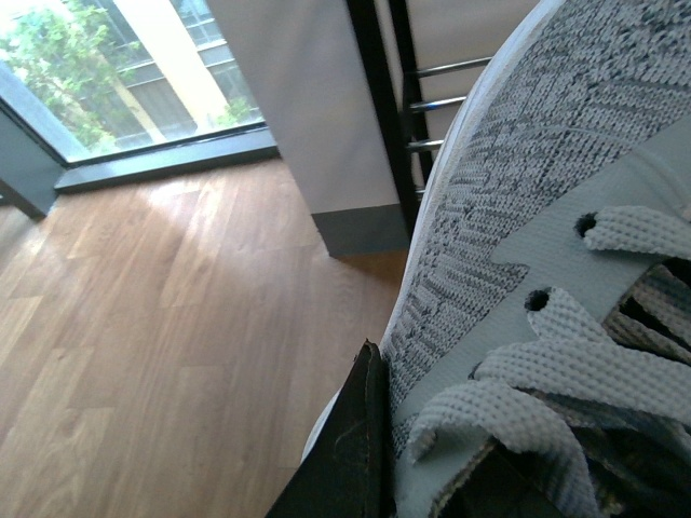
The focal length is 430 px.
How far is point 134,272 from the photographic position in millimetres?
932

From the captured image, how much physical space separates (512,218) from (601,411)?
33 millimetres

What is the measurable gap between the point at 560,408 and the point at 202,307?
0.80 meters

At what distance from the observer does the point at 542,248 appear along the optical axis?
2.69 inches

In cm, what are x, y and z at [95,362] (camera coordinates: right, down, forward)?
(-47.3, 18.2, 80.9)

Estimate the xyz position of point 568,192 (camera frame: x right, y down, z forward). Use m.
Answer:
(0.037, -0.012, 0.070)

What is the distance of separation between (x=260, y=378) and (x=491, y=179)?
0.64 metres

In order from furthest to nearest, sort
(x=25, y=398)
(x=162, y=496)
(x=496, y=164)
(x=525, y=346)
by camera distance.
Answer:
(x=25, y=398) > (x=162, y=496) > (x=496, y=164) > (x=525, y=346)

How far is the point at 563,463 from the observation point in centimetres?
6.1

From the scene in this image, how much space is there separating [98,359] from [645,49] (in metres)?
0.93

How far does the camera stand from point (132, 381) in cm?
75.1

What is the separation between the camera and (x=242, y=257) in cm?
85.1

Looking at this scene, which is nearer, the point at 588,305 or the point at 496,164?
the point at 588,305

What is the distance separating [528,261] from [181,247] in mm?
943

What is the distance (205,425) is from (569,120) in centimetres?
68.8

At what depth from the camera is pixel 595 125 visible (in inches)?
2.86

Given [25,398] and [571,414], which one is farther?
[25,398]

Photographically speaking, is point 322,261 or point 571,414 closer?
point 571,414

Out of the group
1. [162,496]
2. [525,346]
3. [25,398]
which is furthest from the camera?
[25,398]

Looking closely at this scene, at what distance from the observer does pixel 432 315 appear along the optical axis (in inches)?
3.10

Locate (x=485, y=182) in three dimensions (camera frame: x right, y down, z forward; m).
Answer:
(0.027, -0.016, 0.083)

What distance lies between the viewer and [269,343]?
70.7 centimetres

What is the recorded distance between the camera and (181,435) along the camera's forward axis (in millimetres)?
658
